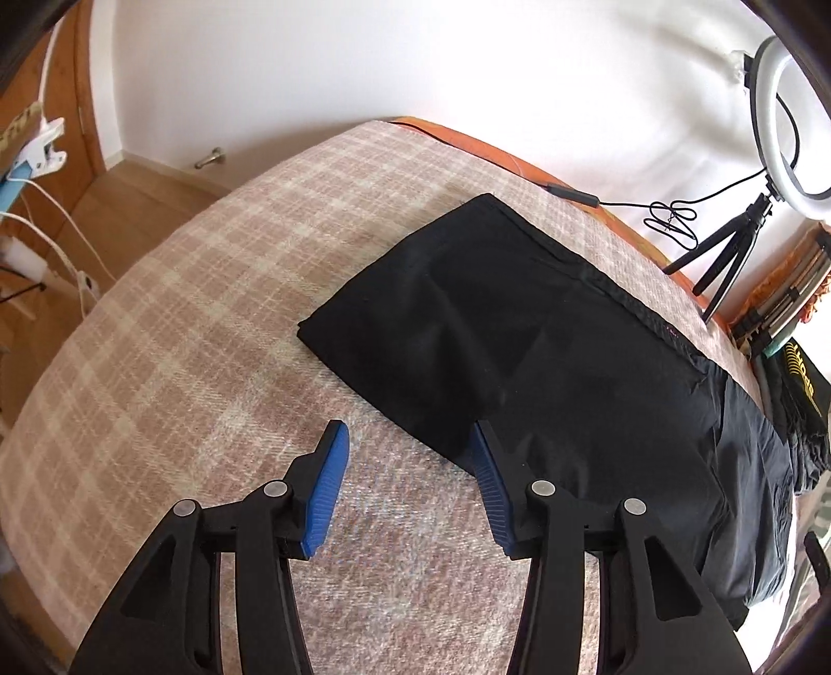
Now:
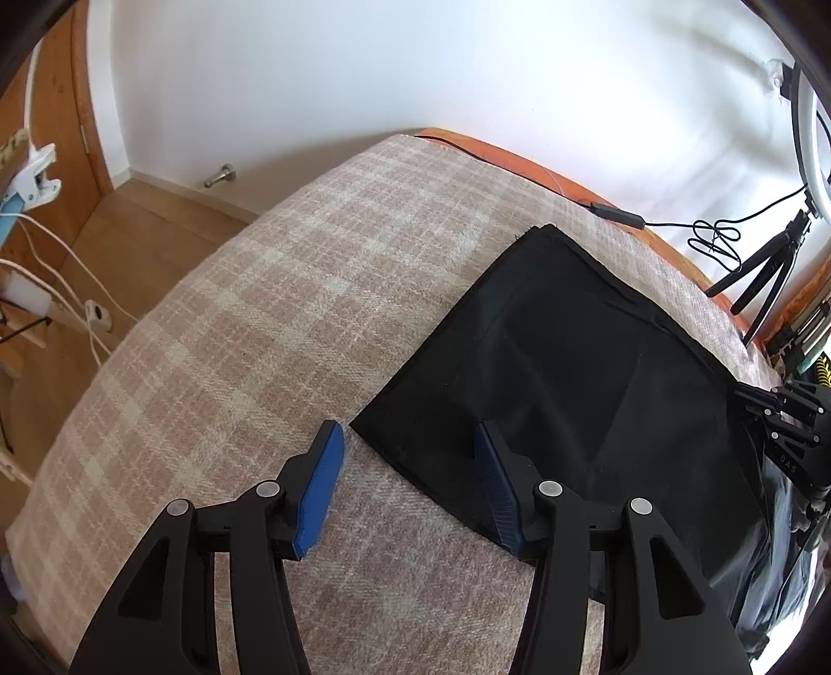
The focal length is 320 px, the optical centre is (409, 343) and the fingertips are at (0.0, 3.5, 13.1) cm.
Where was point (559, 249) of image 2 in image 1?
[493, 213]
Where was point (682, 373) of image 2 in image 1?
[618, 328]
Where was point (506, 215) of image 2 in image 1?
[458, 187]
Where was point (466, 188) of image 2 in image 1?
[426, 165]
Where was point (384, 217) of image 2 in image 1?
[349, 183]
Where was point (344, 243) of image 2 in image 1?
[313, 201]
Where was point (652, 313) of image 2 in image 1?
[584, 272]
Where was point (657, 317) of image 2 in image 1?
[590, 276]
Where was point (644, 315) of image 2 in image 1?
[572, 273]
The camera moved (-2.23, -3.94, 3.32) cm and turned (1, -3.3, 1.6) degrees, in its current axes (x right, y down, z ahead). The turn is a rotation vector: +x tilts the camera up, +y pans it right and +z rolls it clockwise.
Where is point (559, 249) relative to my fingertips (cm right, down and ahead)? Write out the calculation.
Match in image 1: (493, 213)
Lens distortion: too large to triangulate
Depth by eye: about 21.7 cm
Right of the camera: about 11.4 cm
Down from the camera: about -7.1 cm
Offset = (right, down, depth) - fingertips = (11.4, -7.1, 21.7) - (0.0, 3.5, 13.1) = (11.4, -10.6, 8.6) cm
Between the fingers? no
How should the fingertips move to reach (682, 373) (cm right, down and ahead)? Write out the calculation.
Match in image 1: (618, 328)
Lens distortion: too large to triangulate
Depth by eye: about 17.0 cm
Right of the camera: about 20.1 cm
Down from the camera: about 2.2 cm
Offset = (right, down, depth) - fingertips = (20.1, 2.2, 17.0) - (0.0, 3.5, 13.1) = (20.1, -1.3, 3.9) cm
Between the fingers? no
